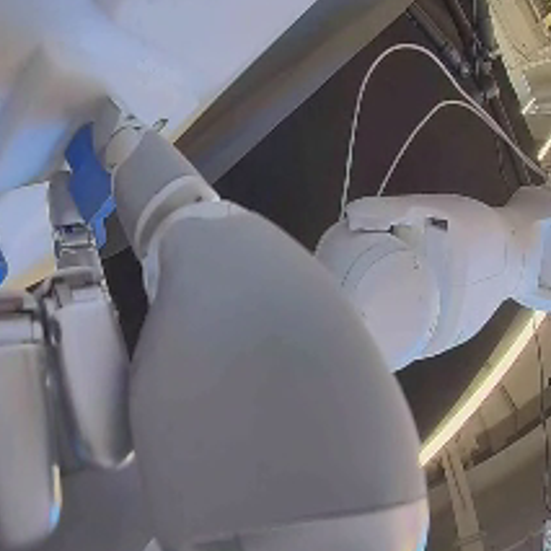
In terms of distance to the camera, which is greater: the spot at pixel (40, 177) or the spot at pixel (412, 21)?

The spot at pixel (412, 21).

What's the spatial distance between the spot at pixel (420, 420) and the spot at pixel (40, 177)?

137.8 cm.

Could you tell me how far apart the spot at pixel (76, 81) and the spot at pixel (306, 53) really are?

27.1 cm.

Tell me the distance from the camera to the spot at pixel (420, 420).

124.8 cm.

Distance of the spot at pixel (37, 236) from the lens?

18.5 cm.

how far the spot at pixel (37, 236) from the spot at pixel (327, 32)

28.5 cm.

